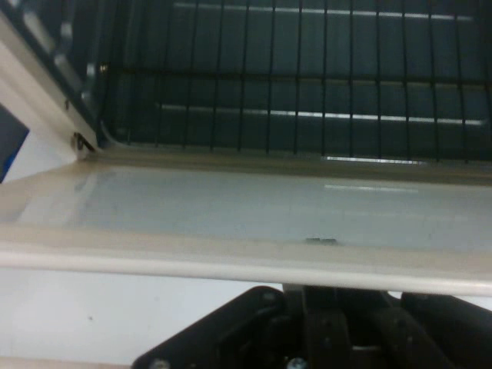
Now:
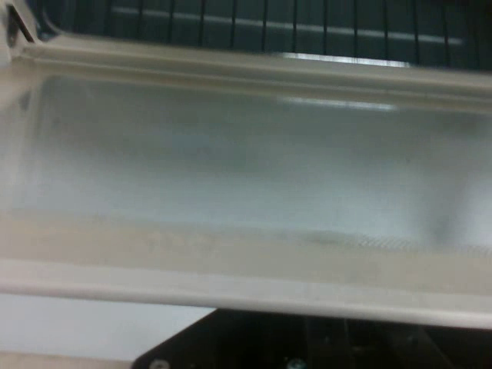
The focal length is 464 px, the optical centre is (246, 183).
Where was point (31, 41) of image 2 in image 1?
[93, 150]
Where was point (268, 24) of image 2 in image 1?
[298, 115]
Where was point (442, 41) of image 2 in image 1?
[459, 127]
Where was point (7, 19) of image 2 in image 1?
[74, 140]
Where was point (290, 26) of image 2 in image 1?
[318, 117]
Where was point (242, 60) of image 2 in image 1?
[275, 160]
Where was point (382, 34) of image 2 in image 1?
[403, 122]
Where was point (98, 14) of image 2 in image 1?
[147, 113]
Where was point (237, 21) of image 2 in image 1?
[269, 113]
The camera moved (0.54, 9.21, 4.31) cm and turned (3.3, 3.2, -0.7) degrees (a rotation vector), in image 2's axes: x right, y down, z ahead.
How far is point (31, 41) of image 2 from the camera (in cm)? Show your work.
Match in image 1: (93, 150)
Lens distortion: small
Corrected for the turn = (93, 150) rotated by (-3.3, -3.2, 0.7) degrees = (64, 174)
Disparity in y = 174 - 41 = 133 px
Pixels from centre = 174 - 183 = -9 px
Depth = (focal length × move down - pixels from centre × move ahead) / disparity = (464 × 9.21 - (-9) × 4.31) / 133 = (4273.44 - (-38.79)) / 133 = 4312.23 / 133 = 32.4 cm
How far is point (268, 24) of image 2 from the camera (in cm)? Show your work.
Match in image 1: (298, 115)
Lens distortion: small
Corrected for the turn = (298, 115) rotated by (-3.3, -3.2, 0.7) degrees = (272, 143)
Disparity in y = 143 - 24 = 119 px
Pixels from centre = 143 - 183 = -40 px
Depth = (focal length × move down - pixels from centre × move ahead) / disparity = (464 × 9.21 - (-40) × 4.31) / 119 = (4273.44 - (-172.4)) / 119 = 4445.84 / 119 = 37.4 cm
